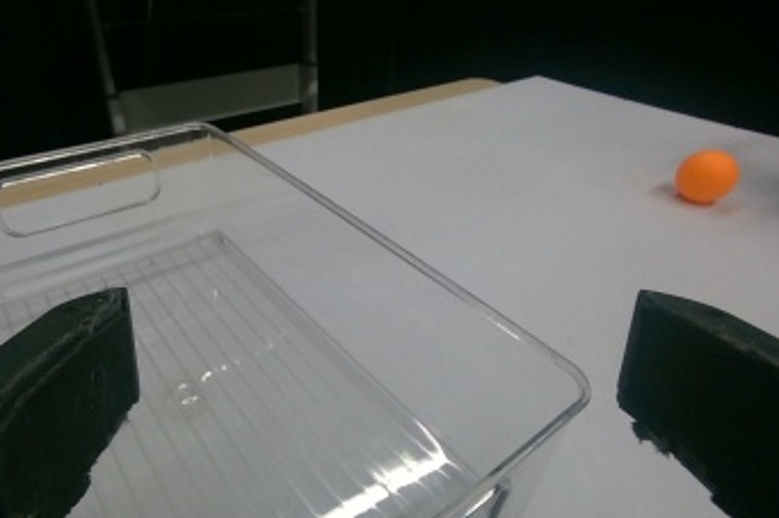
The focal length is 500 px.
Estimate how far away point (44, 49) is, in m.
1.25
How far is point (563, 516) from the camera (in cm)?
19.0
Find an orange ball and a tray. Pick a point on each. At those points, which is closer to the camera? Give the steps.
Orange ball: at (709, 172), depth ≈ 37.5 cm
Tray: at (355, 405), depth ≈ 22.9 cm
Depths: 22.9 < 37.5
Closer: tray
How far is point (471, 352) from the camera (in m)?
0.18
